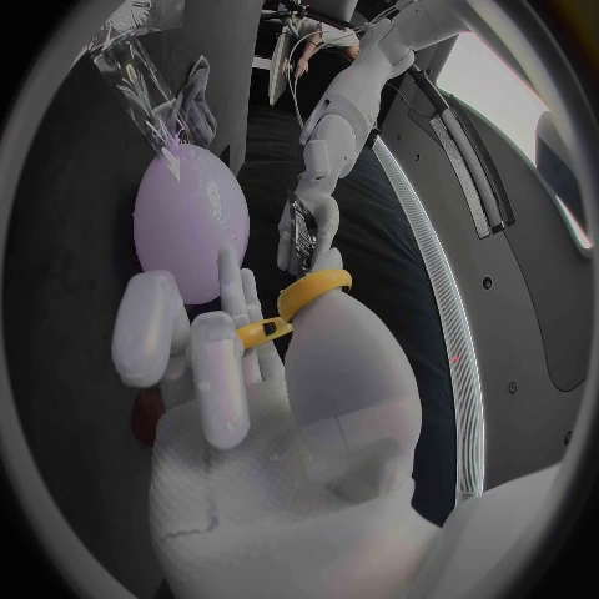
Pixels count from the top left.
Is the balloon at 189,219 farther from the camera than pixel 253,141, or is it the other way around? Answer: pixel 253,141
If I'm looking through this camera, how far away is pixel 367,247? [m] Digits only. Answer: 1.17
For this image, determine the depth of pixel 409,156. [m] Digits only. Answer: 1.48
